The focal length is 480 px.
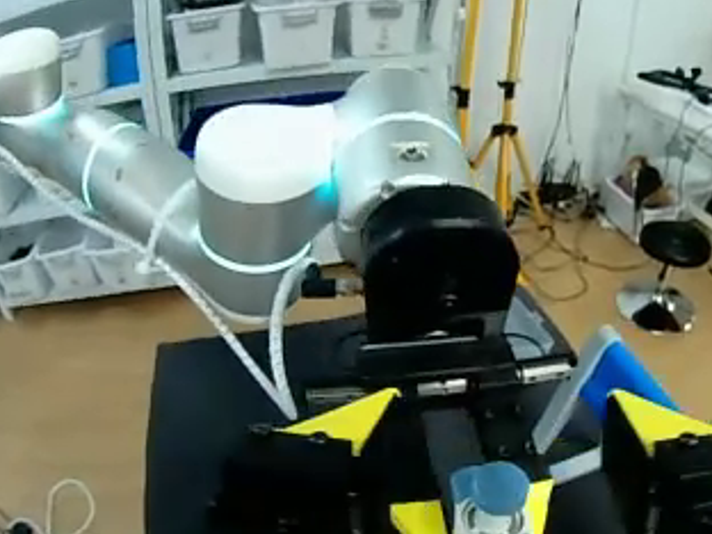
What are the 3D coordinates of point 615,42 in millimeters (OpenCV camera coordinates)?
(1408, -1293, 2229)

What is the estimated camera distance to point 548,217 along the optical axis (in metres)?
2.52

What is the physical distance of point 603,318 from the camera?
1829mm

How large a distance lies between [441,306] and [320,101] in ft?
7.04

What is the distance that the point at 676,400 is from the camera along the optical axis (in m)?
1.43

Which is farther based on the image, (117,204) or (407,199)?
(117,204)

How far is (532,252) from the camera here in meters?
2.27

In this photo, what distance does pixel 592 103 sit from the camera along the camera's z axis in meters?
2.44

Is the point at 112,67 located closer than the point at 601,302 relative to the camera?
Yes

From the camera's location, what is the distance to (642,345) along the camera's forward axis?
1.68m

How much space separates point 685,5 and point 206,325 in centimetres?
316.3

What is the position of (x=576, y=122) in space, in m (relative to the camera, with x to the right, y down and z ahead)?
(1.252, -0.849, 2.494)

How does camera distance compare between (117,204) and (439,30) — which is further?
(439,30)

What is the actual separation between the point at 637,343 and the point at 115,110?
2.58 metres

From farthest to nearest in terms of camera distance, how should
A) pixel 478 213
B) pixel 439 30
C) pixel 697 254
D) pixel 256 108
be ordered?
pixel 439 30
pixel 697 254
pixel 256 108
pixel 478 213

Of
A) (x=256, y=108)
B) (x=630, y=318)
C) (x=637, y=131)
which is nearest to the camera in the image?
(x=256, y=108)

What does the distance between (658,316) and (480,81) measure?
1435mm

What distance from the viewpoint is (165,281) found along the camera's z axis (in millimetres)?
2106

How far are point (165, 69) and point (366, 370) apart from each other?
1726mm

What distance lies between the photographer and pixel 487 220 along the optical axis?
184 mm

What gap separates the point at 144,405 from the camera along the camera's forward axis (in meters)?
1.66

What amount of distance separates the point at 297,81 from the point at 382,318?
2.21 m

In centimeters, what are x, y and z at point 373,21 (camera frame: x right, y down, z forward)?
(1.8, -86.9, 158.2)
